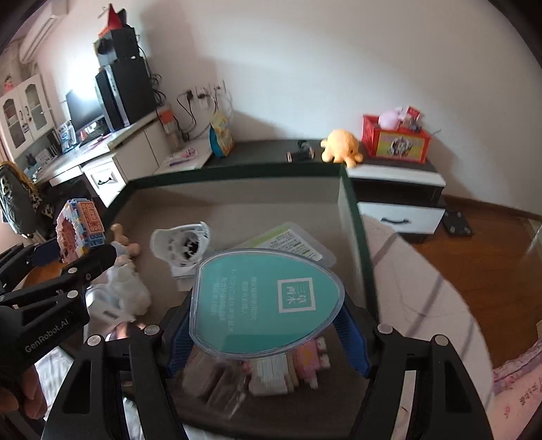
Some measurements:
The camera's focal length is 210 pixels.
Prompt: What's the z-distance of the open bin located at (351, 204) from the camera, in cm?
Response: 17.7 cm

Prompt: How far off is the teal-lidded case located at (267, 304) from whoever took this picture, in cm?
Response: 8.7 cm

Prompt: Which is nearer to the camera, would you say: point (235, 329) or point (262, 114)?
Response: point (235, 329)

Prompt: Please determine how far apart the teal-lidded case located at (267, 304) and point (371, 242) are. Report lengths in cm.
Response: 15.2 cm

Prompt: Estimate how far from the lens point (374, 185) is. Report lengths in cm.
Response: 91.7 cm

